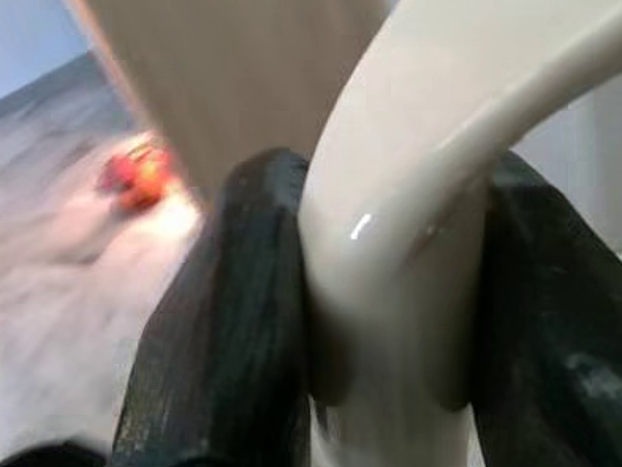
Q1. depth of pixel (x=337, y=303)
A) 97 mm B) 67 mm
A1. B

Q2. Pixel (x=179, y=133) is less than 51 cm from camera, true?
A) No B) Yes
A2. A

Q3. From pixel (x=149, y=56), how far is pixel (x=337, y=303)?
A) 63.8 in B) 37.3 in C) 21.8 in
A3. B

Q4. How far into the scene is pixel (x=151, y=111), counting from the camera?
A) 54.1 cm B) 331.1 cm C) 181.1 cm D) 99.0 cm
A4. D

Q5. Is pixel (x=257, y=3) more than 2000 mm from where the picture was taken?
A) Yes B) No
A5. B

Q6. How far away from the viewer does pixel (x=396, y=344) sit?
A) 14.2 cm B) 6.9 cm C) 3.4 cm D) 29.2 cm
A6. B

